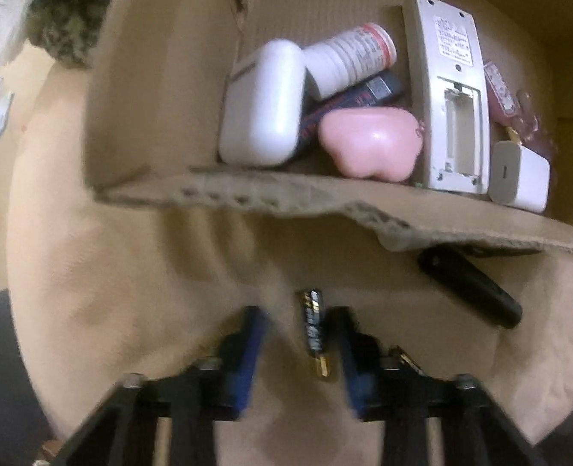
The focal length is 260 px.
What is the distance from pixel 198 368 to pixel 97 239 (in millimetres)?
87

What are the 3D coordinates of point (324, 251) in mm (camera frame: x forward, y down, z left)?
(120, 8, -17)

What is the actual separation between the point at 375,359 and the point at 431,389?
2.3 centimetres

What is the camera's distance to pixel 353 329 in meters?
0.10

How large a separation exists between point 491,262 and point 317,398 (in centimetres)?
13.1

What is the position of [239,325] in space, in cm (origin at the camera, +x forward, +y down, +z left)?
(11.3, 4.1, 2.2)

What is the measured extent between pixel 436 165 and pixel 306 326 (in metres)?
0.10

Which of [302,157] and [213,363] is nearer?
[213,363]

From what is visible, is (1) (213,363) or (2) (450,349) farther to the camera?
(2) (450,349)

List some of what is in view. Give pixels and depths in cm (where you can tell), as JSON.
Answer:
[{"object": "white remote", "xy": [451, 94], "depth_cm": 10.5}, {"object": "cardboard box", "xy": [258, 201]}, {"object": "pill bottle", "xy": [348, 59], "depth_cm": 9.8}, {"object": "black-and-white fur throw", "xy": [66, 25]}, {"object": "white case", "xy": [263, 106], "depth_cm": 8.9}, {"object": "black cover", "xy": [468, 291], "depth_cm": 12.0}]

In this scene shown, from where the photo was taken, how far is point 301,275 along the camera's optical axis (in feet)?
0.39

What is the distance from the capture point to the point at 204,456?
0.04m

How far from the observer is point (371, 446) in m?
0.11

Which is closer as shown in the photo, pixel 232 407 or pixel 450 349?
pixel 232 407

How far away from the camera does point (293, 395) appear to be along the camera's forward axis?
4.38 inches

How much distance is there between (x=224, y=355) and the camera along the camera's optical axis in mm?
85

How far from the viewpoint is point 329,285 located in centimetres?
11.8

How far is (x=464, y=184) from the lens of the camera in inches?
4.58
